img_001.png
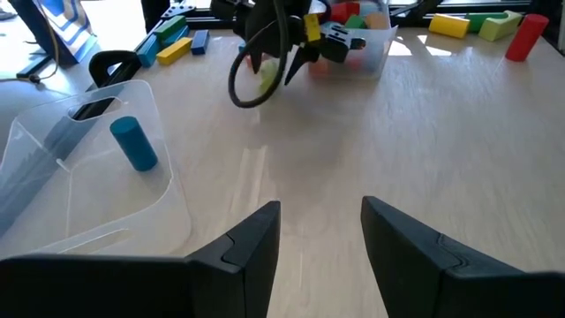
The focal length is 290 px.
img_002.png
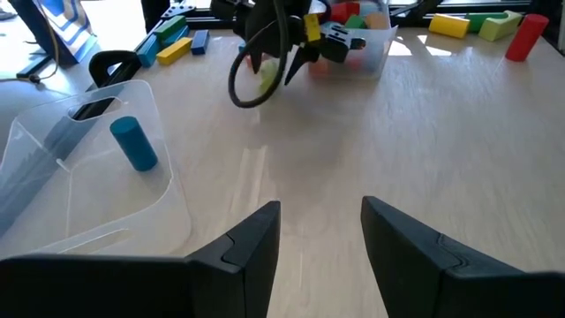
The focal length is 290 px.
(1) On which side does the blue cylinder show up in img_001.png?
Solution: left
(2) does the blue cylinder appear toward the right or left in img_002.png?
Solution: left
